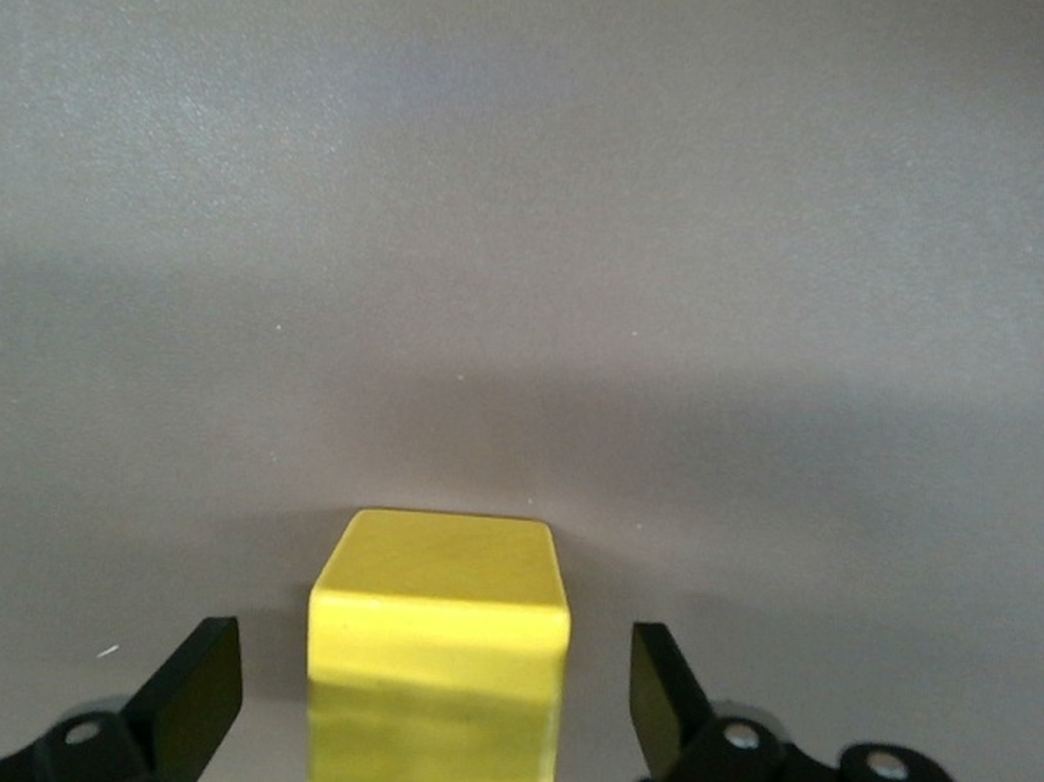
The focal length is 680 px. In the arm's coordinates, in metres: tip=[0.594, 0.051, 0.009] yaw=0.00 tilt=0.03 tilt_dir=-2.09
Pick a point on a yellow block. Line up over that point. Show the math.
Yellow block: pixel (441, 663)
Spot straight below the gripper: (442, 640)
Error right in the image ≈ 0.002 m
Error up in the image ≈ 0.013 m (measured parallel to the ground, though from here the point appears below the landing spot)
Image right, in the arm's axes = (cos(yaw), sin(yaw)) = (cos(0.00), sin(0.00)) = (1.000, 0.000)
Image up, in the arm's axes = (-sin(yaw), cos(yaw)) = (0.000, 1.000)
Move = error right · image right + error up · image up = 0.002 · (1.000, 0.000) + 0.013 · (0.000, 1.000) = (0.002, 0.013) m
Goal = tip + move = (0.594, 0.051) + (0.002, 0.013) = (0.596, 0.064) m
Length of the move = √(0.002² + 0.013²) = 0.013 m
Lined up already (within 0.02 m)? 0.013 < 0.02, so yes
